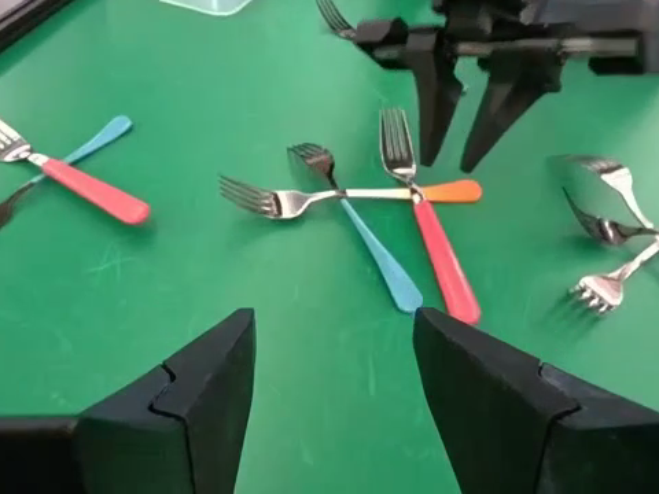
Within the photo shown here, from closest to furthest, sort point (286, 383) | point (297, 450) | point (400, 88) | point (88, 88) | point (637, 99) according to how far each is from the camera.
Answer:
point (297, 450)
point (286, 383)
point (88, 88)
point (400, 88)
point (637, 99)

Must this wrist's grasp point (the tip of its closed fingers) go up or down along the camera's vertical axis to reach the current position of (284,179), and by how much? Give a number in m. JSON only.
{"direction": "up", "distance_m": 0.073}

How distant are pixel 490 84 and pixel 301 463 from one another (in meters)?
0.249

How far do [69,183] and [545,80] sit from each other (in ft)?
1.059

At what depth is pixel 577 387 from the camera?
0.069m

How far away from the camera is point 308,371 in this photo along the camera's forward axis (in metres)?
0.252

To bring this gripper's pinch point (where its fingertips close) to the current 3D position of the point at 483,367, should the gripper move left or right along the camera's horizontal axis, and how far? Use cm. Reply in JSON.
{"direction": "right", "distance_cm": 2.4}

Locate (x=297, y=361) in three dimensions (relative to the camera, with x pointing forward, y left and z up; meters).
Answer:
(0.255, 0.019, -0.066)

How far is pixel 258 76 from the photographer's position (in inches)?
17.08

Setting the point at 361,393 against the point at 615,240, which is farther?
the point at 615,240

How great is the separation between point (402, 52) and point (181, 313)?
0.229 metres

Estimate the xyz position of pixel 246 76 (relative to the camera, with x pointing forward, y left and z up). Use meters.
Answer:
(0.432, 0.082, 0.168)

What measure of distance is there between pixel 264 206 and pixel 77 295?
0.438 ft

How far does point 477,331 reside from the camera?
3.68 inches

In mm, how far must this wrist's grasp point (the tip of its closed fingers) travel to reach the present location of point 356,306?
175

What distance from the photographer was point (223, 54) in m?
0.452

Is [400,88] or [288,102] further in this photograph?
[400,88]

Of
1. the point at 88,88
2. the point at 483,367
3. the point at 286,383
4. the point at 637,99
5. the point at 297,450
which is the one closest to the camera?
the point at 483,367

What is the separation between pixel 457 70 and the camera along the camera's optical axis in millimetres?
479

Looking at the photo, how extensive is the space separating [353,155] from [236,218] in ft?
0.388

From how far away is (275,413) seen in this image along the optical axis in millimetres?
235

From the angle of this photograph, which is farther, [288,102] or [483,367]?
[288,102]

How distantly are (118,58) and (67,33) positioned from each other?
0.077 m

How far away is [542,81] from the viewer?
288mm

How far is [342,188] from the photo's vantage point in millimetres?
348

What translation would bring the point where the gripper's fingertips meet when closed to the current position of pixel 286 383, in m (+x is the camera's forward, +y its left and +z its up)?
(0.136, 0.026, -0.056)

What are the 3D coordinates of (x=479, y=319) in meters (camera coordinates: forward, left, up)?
(0.288, -0.094, -0.046)
